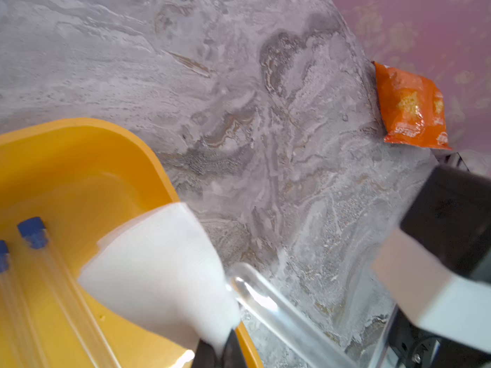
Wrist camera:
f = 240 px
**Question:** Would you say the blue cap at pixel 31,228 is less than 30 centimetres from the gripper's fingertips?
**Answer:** Yes

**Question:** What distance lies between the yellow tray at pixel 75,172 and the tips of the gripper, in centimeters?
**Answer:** Roughly 17.5 centimetres

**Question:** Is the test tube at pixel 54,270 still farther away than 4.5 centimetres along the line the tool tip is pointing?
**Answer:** Yes

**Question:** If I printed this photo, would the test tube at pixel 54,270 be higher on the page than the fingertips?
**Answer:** Yes

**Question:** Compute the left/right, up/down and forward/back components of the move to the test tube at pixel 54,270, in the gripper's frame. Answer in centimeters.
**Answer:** Left: 12.7 centimetres, then down: 3.6 centimetres, then forward: 8.0 centimetres

